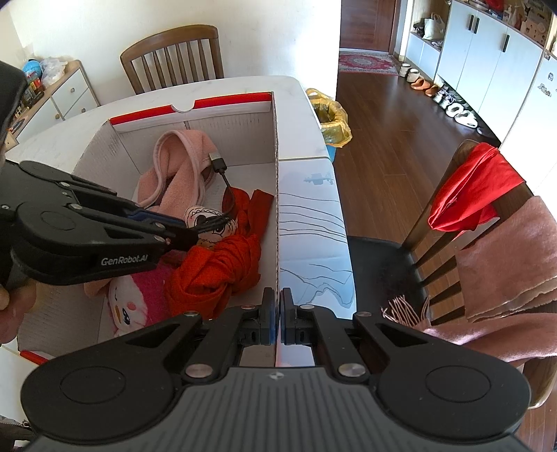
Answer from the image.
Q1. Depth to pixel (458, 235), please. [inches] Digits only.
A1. 16

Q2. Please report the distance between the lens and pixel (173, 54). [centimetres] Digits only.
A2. 87

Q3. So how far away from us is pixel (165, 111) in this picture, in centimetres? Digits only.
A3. 24

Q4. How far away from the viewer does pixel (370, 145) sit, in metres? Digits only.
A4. 1.39

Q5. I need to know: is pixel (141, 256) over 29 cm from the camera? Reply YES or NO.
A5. NO

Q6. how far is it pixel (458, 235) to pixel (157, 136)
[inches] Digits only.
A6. 21

